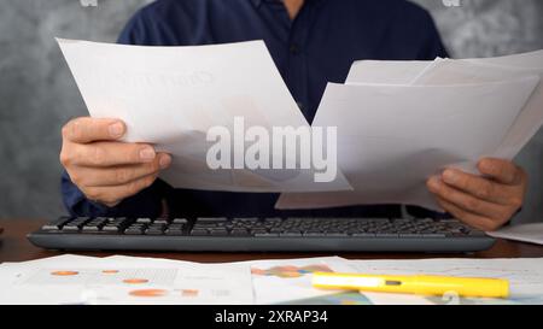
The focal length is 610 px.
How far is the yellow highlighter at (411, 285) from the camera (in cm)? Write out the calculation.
Edges: (312, 280), (510, 288)
True size ≈ 13.1 cm
Size in pixels = √((510 - 312)² + (288 - 280)²) = 198 px
Depth = focal length · true size / size in pixels = 610 · 13.1 / 198 = 40.4 cm
